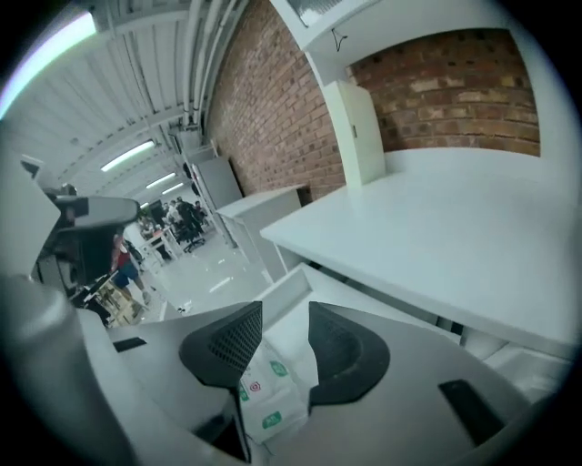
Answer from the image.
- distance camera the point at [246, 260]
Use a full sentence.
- The distance between the lens and the point at [246, 260] is 1867 mm.
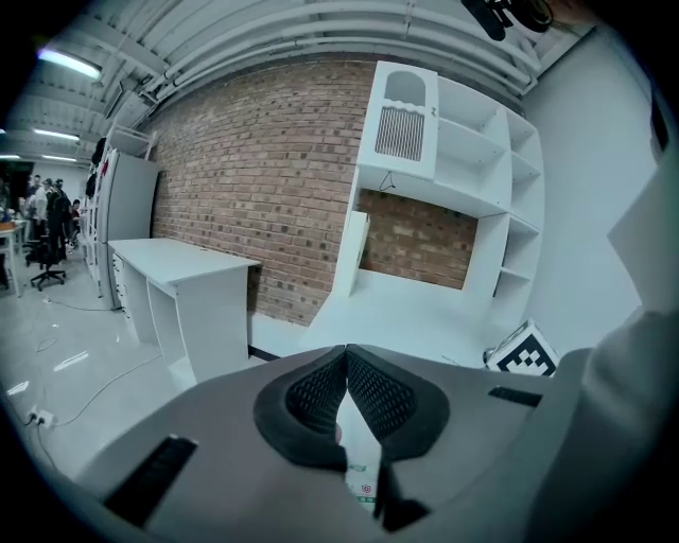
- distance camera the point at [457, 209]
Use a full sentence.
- The distance between the lens and the point at [457, 209] is 714 mm.
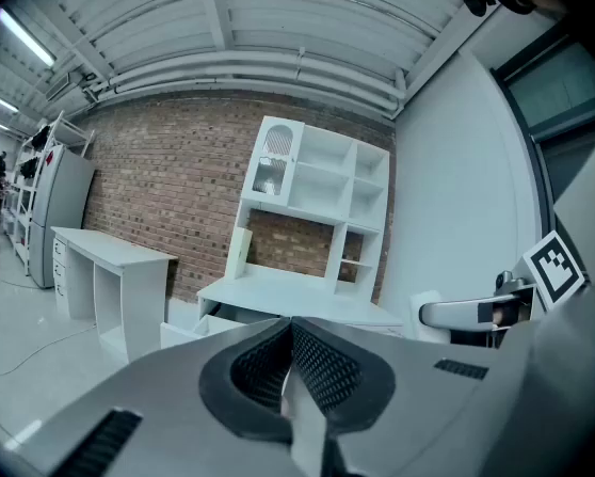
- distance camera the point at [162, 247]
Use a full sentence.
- The distance between the lens and the point at [162, 247] is 1143 mm.
